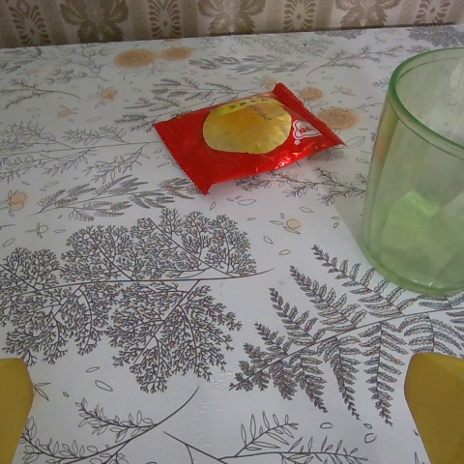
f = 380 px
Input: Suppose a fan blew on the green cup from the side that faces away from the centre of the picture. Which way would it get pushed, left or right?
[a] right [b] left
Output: b
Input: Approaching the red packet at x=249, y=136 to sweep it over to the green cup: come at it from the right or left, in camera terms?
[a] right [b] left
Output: b
